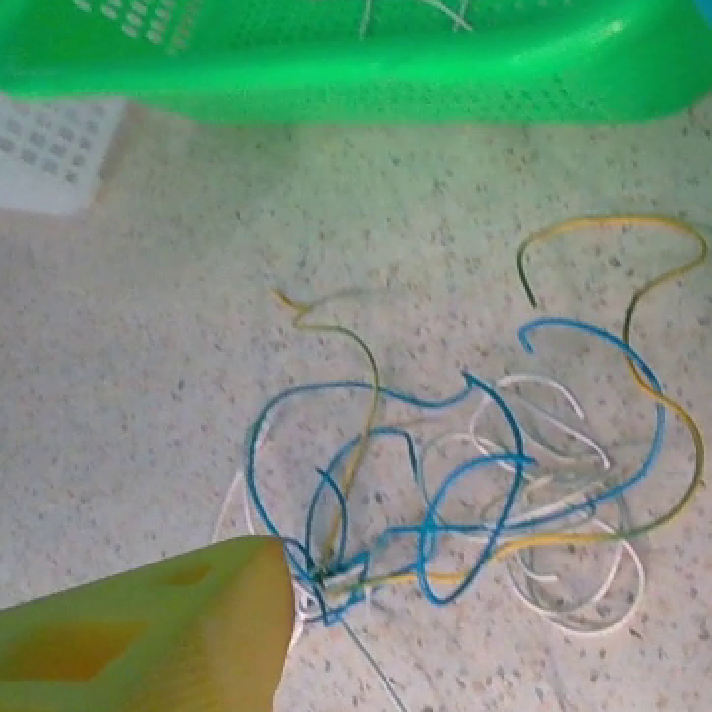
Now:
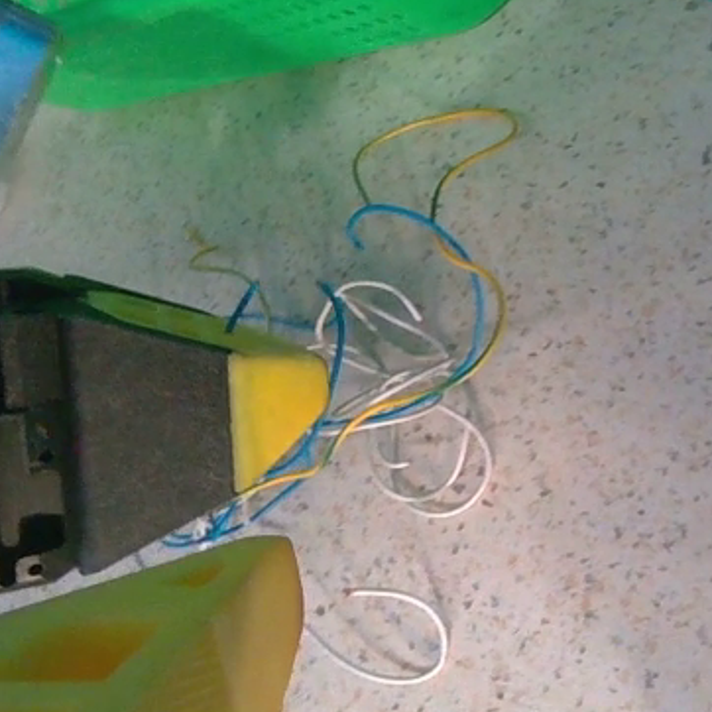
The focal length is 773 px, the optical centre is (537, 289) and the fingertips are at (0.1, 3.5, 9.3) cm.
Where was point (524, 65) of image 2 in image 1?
[711, 171]
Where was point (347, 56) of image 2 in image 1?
[508, 122]
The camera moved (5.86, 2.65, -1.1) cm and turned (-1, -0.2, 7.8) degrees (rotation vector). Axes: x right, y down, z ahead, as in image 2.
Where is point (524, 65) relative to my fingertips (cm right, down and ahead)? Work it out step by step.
Same point in image 1: (711, 171)
Lens distortion: small
Without the rotation = (711, 171) rotated by (1, 0.2, -7.8) degrees = (696, 134)
Shift in x = 696 - 524 = 172 px
Pixels from centre = 696 - 537 = 159 px
Depth = (focal length * move right - pixels from centre * move ahead) / shift = (773 * 5.86 - 159 * (-1.1)) / 172 = (4529.78 - (-174.9)) / 172 = 4704.68 / 172 = 27.4 cm
Right of the camera = (x - centre x) * depth / focal length = (524 - 537) * 27.4 / 773 = -0.5 cm
Down from the camera = (y - centre y) * depth / focal length = (65 - 289) * 27.4 / 773 = -7.9 cm
Offset = (right, down, depth) - fingertips = (-0.5, -7.9, 27.4) - (0.1, 3.5, 9.3) = (-0.6, -11.4, 18.1) cm
Would closing now pinch that exact spot? no
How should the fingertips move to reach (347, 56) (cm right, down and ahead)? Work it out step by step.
Same point in image 1: (508, 122)
Lens distortion: small
Without the rotation = (508, 122) rotated by (1, 0.2, -7.8) degrees = (487, 113)
Shift in x = 487 - 347 = 140 px
Pixels from centre = 487 - 537 = -50 px
Depth = (focal length * move right - pixels from centre * move ahead) / shift = (773 * 5.86 - (-50) * (-1.1)) / 140 = (4529.78 - 55) / 140 = 4474.78 / 140 = 32.0 cm
Right of the camera = (x - centre x) * depth / focal length = (347 - 537) * 32.0 / 773 = -7.9 cm
Down from the camera = (y - centre y) * depth / focal length = (56 - 289) * 32.0 / 773 = -9.6 cm
Offset = (right, down, depth) - fingertips = (-7.9, -9.6, 32.0) - (0.1, 3.5, 9.3) = (-8.0, -13.1, 22.7) cm
Would closing now pinch that exact spot? no
